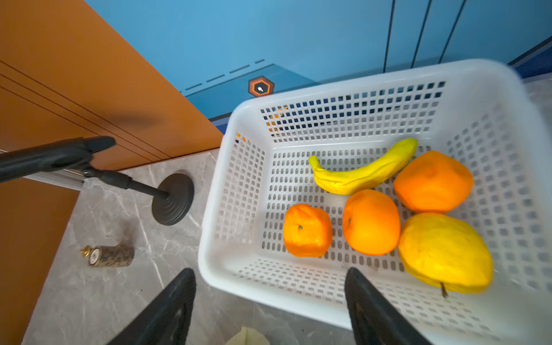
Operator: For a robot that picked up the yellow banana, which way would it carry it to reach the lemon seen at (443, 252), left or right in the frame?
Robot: right
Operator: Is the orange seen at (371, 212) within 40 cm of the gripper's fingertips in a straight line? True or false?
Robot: true
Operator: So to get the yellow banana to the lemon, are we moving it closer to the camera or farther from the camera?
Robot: closer
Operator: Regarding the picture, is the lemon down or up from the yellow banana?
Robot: down
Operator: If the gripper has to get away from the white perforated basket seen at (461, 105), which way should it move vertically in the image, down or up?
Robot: down
